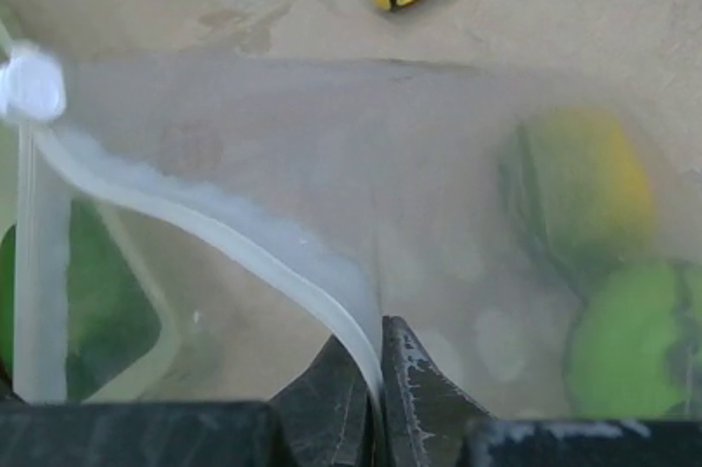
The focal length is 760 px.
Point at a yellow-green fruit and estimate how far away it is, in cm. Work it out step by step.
Location: (576, 183)
Endpoints: (538, 115), (615, 268)
Size in pixels = √((615 − 538)² + (268 − 115)²) = 171 px
True size ≈ 8.3 cm
Depth = focal length × true size ÷ size in pixels = 760 × 8.3 ÷ 171 = 36.9 cm
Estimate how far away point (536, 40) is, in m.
0.40
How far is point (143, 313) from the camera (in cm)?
30.1
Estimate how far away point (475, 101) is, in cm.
38.8
